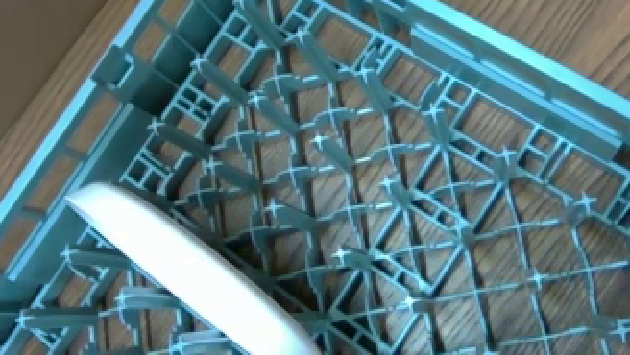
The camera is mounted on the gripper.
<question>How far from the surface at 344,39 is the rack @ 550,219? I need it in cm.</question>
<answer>Roughly 21.2 cm.</answer>
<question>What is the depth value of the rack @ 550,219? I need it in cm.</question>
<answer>Approximately 43.2 cm.</answer>
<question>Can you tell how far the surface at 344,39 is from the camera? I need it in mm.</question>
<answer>I'd say 502 mm.</answer>
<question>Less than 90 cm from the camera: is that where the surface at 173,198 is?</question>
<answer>Yes.</answer>
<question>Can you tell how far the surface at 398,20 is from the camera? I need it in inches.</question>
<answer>17.9 in or so.</answer>
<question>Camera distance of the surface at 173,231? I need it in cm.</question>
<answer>I'd say 33.7 cm.</answer>
